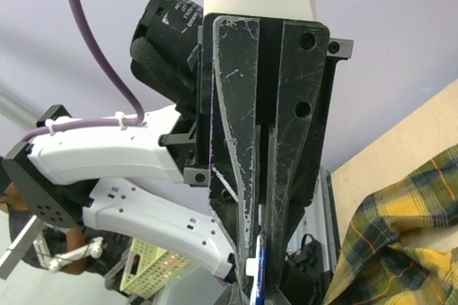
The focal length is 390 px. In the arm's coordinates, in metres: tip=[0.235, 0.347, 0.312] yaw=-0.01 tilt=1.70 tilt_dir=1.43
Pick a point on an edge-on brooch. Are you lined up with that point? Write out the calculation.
Edge-on brooch: at (258, 282)
Going straight down, the gripper lands at: (251, 288)
Error right in the picture ≈ 0.006 m
Error up in the picture ≈ -0.003 m
Picture right, in the arm's axes = (cos(yaw), sin(yaw)) = (cos(-0.01), sin(-0.01)) = (1.000, -0.010)
Picture up, in the arm's axes = (-sin(yaw), cos(yaw)) = (0.010, 1.000)
Move = error right · picture right + error up · picture up = 0.006 · (1.000, -0.010) + (-0.003) · (0.010, 1.000) = (0.006, -0.003) m
Target = tip + move = (0.235, 0.347) + (0.006, -0.003) = (0.241, 0.344) m
Length of the move = √(0.006² + (-0.003)²) = 0.007 m
Lined up (within 0.02 m)? 0.007 < 0.02, so yes
